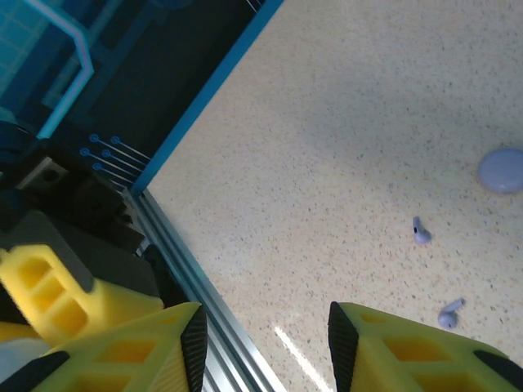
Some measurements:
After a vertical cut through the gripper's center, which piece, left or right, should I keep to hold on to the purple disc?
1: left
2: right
2
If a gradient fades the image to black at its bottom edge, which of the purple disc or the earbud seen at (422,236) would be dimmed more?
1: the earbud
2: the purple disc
1
